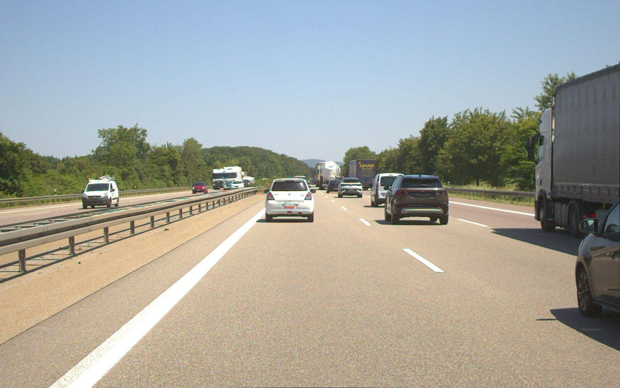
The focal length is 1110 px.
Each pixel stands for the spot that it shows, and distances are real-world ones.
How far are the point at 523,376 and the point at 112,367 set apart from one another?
3.39 m

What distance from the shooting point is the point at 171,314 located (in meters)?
12.4

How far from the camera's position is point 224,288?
15.4 metres

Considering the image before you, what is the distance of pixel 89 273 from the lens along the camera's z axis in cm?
1752

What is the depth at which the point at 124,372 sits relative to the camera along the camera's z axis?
859 centimetres

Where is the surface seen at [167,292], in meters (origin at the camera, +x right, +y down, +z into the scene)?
(-1.88, 1.36, 14.76)

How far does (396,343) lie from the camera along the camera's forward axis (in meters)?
10.2

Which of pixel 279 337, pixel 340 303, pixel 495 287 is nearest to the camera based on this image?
pixel 279 337

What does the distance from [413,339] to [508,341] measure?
891 millimetres

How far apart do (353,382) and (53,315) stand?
5161mm

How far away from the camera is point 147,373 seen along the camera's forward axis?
8704 millimetres

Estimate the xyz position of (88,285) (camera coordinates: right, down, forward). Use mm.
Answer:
(-3095, 1334, 15605)

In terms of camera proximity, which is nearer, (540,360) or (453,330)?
(540,360)

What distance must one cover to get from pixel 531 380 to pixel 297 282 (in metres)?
7.93

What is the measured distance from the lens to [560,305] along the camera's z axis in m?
13.4

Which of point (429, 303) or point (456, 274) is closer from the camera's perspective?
point (429, 303)

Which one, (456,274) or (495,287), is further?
(456,274)

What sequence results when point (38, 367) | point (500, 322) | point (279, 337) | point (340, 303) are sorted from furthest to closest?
1. point (340, 303)
2. point (500, 322)
3. point (279, 337)
4. point (38, 367)

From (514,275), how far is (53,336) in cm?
888

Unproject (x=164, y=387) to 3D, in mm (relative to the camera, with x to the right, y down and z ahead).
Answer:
(-1045, 1432, 8069)

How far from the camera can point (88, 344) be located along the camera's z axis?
1014 cm

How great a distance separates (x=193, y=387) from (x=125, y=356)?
4.91 ft

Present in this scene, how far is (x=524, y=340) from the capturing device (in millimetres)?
10496
